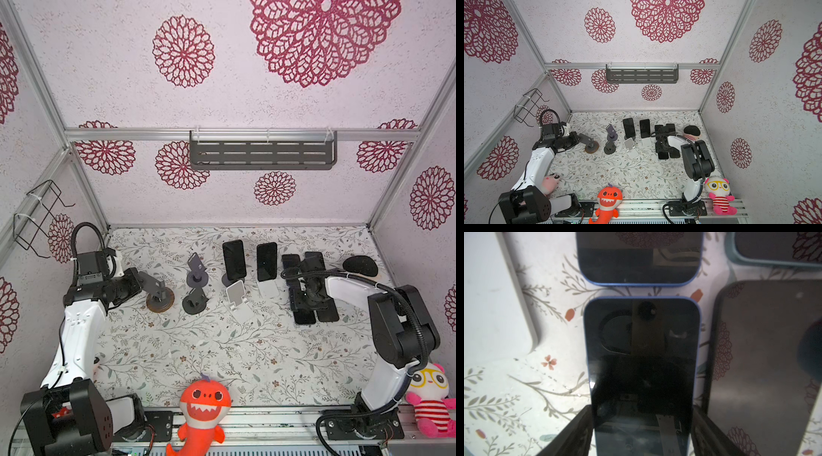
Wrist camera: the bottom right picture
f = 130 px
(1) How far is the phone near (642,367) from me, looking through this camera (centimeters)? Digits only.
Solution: 8.1
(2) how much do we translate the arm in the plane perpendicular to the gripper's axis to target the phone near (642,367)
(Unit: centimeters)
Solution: right by 0.1, up by 3.7
